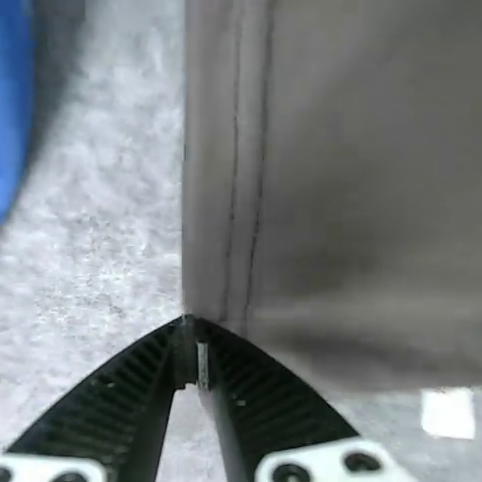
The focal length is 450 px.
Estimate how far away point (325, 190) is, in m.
0.12
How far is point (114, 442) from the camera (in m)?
0.08
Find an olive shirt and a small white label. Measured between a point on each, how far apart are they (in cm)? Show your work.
Olive shirt: pixel (381, 181), depth ≈ 11.4 cm
Small white label: pixel (448, 412), depth ≈ 16.8 cm
Difference in the image plane ≈ 9.0 cm
Depth difference = 16.8 − 11.4 = 5.4 cm
Total distance = √(difference in the image plane² + depth difference²) = √(9.0² + 5.4²) = 10.5 cm
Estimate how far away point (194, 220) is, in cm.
12.1
